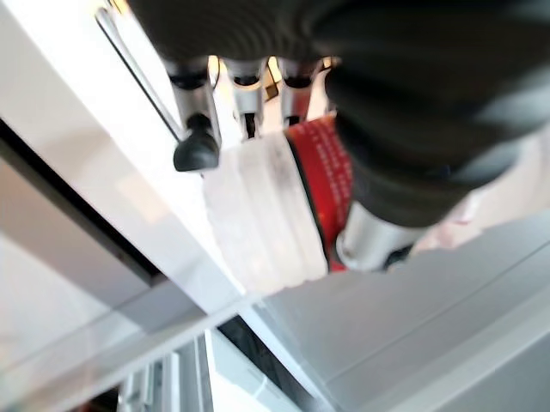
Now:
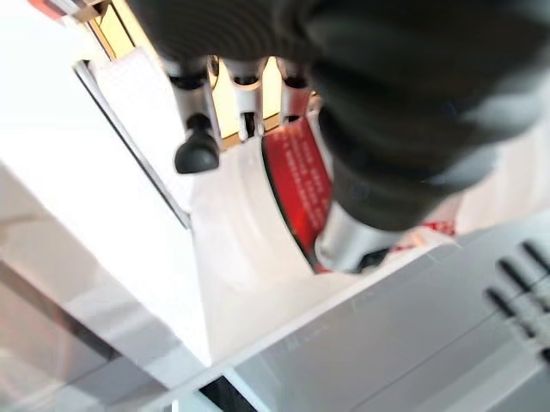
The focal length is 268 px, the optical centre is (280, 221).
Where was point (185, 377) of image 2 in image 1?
[221, 303]
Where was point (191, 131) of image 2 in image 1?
on the gripper
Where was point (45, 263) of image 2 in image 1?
[93, 175]
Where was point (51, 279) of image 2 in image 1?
[99, 193]
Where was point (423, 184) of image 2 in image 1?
on the gripper
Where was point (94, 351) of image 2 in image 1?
[136, 277]
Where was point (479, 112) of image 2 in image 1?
on the gripper
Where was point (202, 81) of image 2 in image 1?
on the gripper
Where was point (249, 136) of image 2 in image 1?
on the gripper
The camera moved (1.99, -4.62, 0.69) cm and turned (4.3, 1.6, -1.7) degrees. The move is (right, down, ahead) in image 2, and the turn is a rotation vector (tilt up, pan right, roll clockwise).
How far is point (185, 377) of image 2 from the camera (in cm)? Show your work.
Match in image 1: (221, 303)
Lens distortion: small
Without the rotation = (221, 303) rotated by (-4.3, -1.6, 1.7) degrees = (209, 324)
Disparity in y = 324 - 377 = -53 px
Pixels from centre = 324 - 221 = 103 px
Depth = (focal length * move down - pixels from centre * move ahead) / disparity = (268 * (-4.62) - 103 * 0.69) / (-53) = (-1238.16 - 71.07) / (-53) = -1309.23 / (-53) = 24.7 cm
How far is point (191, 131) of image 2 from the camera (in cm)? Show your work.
Match in image 1: it moves with the camera, so can't triangulate
Depth by eye ≈ 11.8 cm
